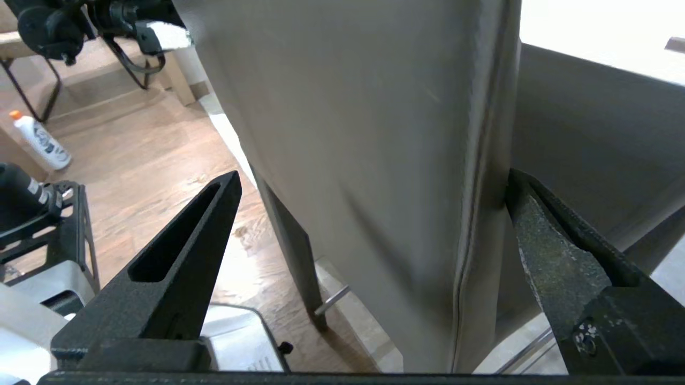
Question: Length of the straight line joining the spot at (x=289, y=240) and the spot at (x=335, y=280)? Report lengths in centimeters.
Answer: 35.5

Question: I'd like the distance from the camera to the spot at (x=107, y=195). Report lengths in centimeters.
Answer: 128.2

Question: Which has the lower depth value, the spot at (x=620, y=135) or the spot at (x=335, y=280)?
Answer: spot at (x=620, y=135)

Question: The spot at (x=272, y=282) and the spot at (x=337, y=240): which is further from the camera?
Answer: spot at (x=272, y=282)

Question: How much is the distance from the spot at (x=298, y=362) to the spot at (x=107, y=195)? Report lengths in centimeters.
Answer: 101.7

